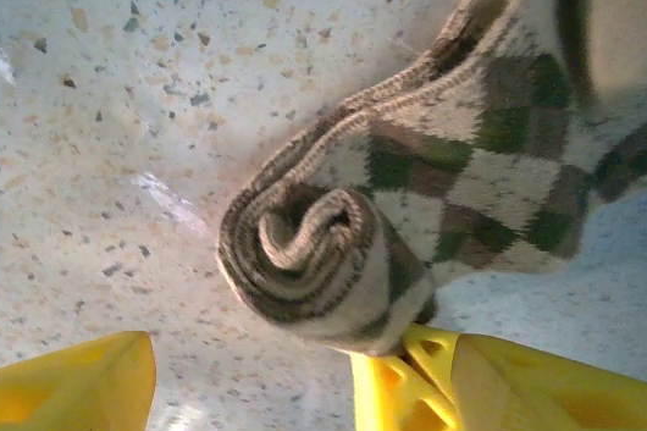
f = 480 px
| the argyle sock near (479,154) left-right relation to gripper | Right |
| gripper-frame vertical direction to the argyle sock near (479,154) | Up |
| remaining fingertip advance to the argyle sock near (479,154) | 35 mm |
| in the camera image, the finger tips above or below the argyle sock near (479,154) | Below |
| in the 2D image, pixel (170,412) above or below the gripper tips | Below |
